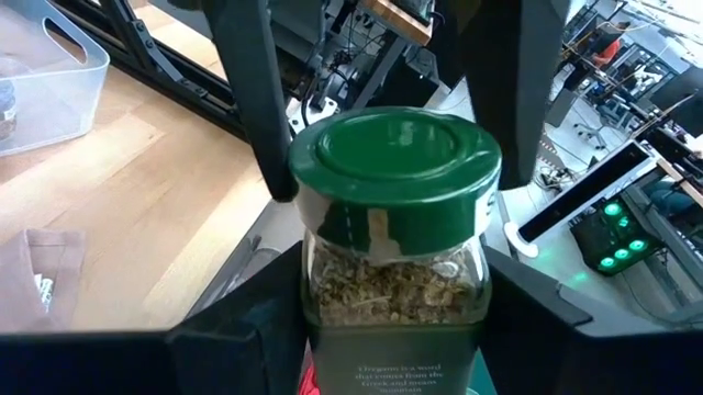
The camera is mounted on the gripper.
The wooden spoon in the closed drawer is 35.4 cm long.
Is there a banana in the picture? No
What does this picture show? A gripper is around a glass jar of dried herbs with a green lid, with a wooden table on the left and a cluttered room with electronic equipment in the background.
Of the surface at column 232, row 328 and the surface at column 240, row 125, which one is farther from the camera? The surface at column 240, row 125.
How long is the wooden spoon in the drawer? 35.4 cm
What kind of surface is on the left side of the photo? A light wooden tabletop
